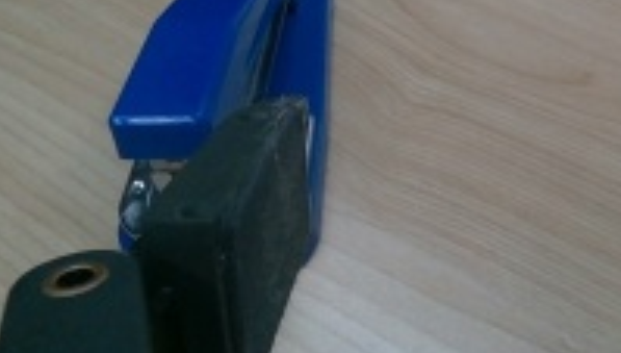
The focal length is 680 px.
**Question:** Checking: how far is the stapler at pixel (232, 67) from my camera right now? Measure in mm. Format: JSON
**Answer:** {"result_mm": 185}

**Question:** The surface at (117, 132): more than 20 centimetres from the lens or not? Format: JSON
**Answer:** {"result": false}

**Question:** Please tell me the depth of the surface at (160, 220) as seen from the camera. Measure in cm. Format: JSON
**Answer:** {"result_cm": 7.3}

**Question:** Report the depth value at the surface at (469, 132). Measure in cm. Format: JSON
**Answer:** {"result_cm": 22.5}

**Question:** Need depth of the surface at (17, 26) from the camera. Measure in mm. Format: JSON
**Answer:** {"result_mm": 297}

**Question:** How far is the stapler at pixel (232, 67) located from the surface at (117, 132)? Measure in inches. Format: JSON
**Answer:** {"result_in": 1.3}

